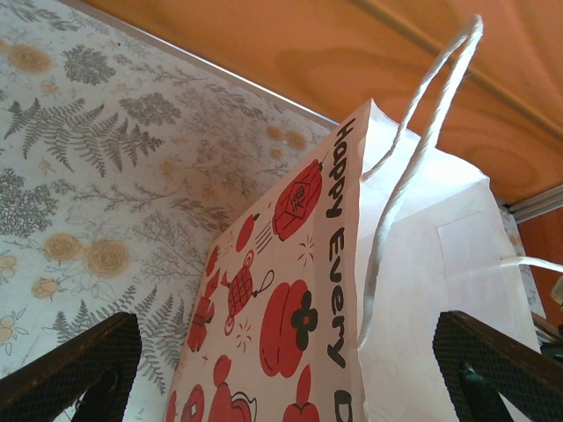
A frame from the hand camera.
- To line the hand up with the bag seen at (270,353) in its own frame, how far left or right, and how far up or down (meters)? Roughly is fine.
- 0.01 meters to the left, 0.09 meters down
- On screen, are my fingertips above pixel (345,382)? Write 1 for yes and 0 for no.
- 1
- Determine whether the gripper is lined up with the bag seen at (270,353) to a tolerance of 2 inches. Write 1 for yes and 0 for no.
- 0
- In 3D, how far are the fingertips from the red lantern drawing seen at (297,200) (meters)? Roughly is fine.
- 0.14 meters
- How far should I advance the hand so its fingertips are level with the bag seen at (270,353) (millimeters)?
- 71 millimeters
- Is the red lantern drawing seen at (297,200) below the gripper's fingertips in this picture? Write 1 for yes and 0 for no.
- 0
